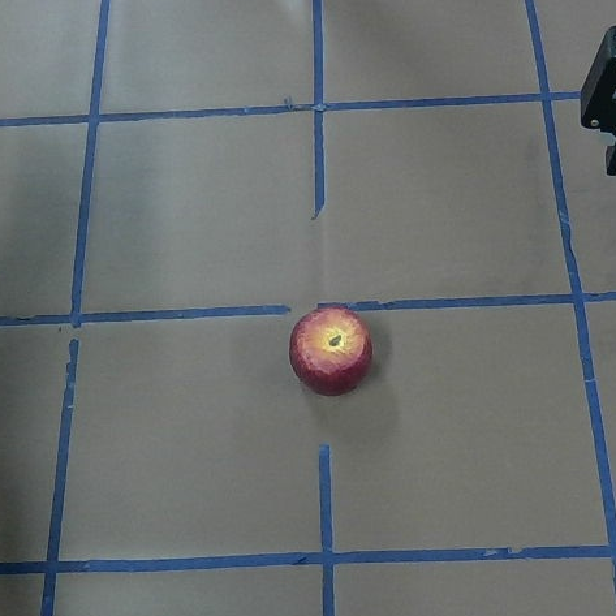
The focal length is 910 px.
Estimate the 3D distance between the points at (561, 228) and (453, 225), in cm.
10.6
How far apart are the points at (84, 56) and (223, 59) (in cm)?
16.1
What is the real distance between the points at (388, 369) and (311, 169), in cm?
23.4
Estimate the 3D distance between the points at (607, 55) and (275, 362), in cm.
43.4
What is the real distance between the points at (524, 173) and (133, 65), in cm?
44.7
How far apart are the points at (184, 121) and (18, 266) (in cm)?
23.5
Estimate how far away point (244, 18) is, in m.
1.04
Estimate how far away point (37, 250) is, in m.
0.93
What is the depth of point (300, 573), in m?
0.78
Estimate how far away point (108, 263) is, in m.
0.92
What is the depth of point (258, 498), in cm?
80.6
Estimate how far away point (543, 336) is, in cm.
86.2
